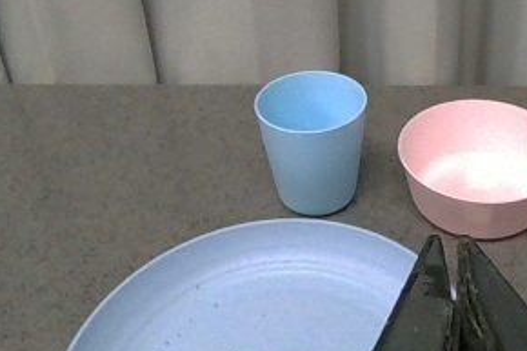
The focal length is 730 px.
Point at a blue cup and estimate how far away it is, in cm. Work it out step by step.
Pixel: (311, 113)
Edges: (264, 143), (362, 143)
Size in the image = 362 - 264 = 98 px
Physical size ~ 6.6 cm
Depth = focal length * physical size / size in the image = 730 * 6.6 / 98 = 49.2 cm
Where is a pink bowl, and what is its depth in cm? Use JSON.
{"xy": [486, 162], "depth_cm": 55.8}
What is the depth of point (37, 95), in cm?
66.0
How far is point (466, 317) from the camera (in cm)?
8.3
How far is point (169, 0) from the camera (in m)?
0.645
